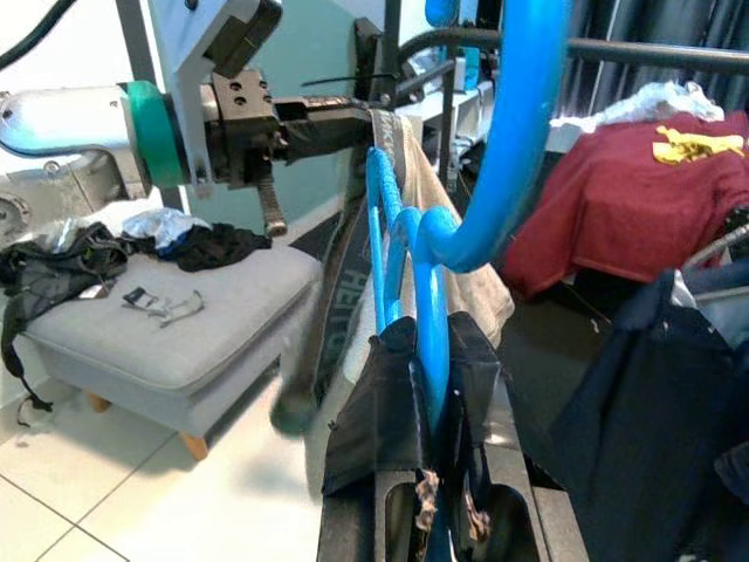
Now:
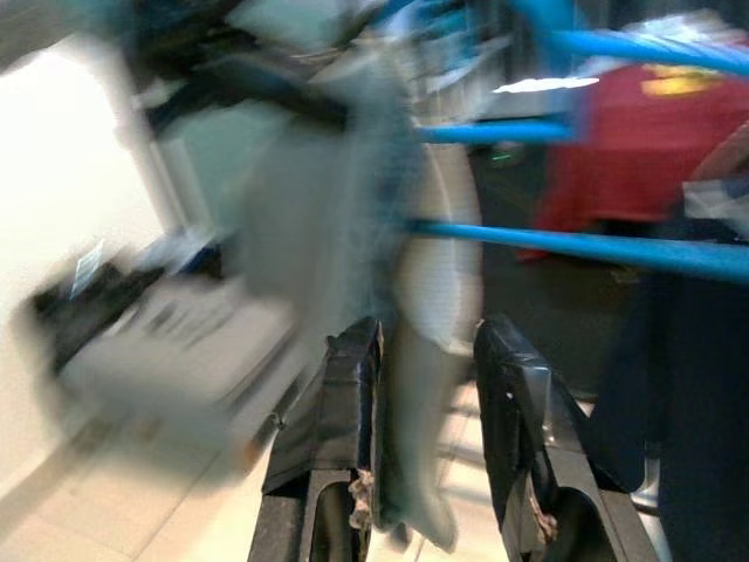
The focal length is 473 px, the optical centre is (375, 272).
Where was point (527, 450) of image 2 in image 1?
on the gripper
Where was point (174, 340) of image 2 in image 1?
[153, 315]
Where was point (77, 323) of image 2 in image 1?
[57, 280]
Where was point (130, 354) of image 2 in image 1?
[105, 321]
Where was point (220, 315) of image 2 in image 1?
[203, 298]
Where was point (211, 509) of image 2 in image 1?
[159, 488]
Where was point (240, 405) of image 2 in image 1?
[207, 392]
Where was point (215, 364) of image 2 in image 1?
[190, 348]
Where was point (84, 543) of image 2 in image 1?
[24, 502]
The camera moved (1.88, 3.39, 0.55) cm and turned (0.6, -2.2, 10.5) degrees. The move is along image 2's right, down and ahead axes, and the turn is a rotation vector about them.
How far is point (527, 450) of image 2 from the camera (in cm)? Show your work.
Match in image 1: it moves with the camera, so can't triangulate
Depth by eye ≈ 7.0 cm
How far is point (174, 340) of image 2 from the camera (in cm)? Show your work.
Match in image 1: (153, 315)
Lens distortion: small
Corrected for the turn = (153, 315) rotated by (-0.6, 2.2, -10.5) degrees = (186, 357)
Disparity in y = 357 - 340 = 17 px
Pixels from centre = 357 - 272 = 85 px
Depth = (focal length * move down - pixels from centre * move ahead) / disparity = (473 * 3.39 - 85 * 0.55) / 17 = (1603.47 - 46.75) / 17 = 1556.72 / 17 = 91.6 cm
